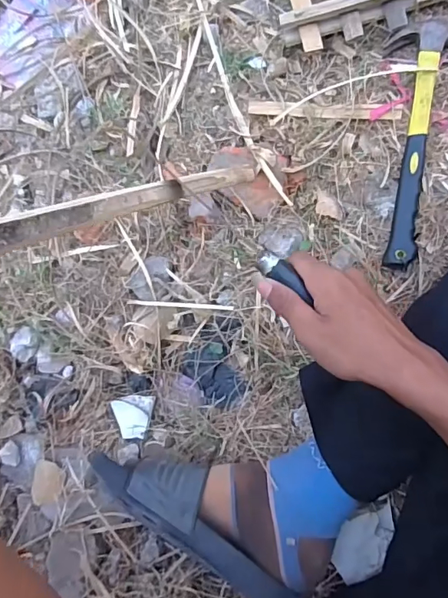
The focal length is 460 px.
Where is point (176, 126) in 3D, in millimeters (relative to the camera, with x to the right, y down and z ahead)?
(-55, -209, 553)

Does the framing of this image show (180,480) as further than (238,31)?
No

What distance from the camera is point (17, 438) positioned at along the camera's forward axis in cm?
60.3

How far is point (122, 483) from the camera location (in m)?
0.478

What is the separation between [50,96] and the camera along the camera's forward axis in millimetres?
591

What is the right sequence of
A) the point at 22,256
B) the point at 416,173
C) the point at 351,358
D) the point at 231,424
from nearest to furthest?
the point at 351,358, the point at 416,173, the point at 231,424, the point at 22,256

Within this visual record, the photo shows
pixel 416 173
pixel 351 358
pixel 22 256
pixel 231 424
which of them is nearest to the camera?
pixel 351 358

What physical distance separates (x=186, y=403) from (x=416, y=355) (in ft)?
0.988

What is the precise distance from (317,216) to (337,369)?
21.3 centimetres

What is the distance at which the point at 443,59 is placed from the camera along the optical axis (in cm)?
46.9

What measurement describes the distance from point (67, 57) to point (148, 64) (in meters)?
0.105

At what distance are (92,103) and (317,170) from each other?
0.298 metres

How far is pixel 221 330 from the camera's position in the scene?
20.47 inches

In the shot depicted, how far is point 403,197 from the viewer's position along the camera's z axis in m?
0.457

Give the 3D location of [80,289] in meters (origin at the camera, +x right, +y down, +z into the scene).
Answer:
(-0.169, -0.012, 0.572)

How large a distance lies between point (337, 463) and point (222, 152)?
35.2 cm

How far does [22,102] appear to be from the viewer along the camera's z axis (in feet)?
1.998

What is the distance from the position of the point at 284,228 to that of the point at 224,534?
320 millimetres

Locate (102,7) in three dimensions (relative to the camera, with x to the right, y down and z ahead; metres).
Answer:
(-0.147, -0.360, 0.569)

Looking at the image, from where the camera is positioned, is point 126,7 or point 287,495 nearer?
point 287,495

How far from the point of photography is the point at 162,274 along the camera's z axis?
0.542 m

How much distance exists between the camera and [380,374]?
318 millimetres

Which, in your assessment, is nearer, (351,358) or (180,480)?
(351,358)
